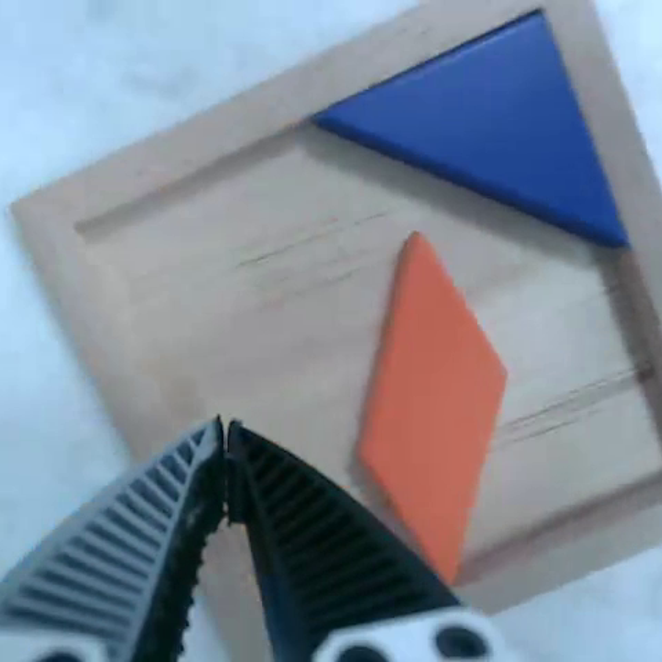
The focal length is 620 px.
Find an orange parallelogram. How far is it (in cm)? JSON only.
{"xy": [429, 396], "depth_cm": 13.3}
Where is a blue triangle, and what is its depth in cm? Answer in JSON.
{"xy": [484, 117], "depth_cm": 12.0}
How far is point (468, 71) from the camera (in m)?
0.119
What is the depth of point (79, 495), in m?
0.137
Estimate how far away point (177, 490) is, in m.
0.103
